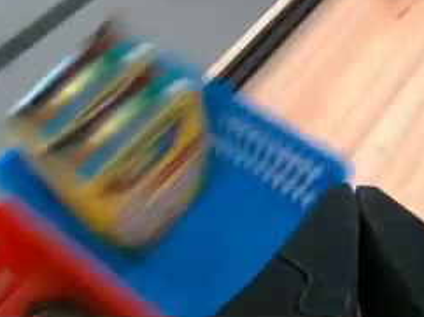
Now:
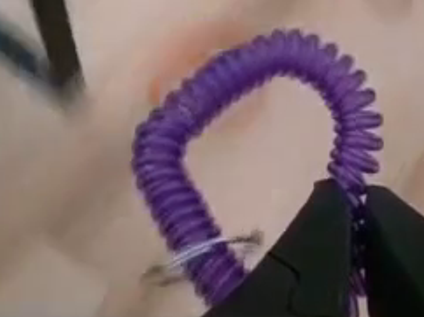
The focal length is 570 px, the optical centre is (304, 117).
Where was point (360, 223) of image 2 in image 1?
on the gripper
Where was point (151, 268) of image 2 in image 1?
out of view
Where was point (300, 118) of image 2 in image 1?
out of view
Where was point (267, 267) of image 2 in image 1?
on the gripper
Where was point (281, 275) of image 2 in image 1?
on the gripper
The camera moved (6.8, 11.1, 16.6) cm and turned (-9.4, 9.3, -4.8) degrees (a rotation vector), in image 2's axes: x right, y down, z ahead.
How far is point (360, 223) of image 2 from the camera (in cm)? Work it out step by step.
In image 1: it moves with the camera, so can't triangulate
Depth by eye ≈ 9.2 cm
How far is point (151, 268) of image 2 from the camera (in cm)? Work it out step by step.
In image 1: out of view, so can't triangulate
Depth by eye ≈ 26.2 cm
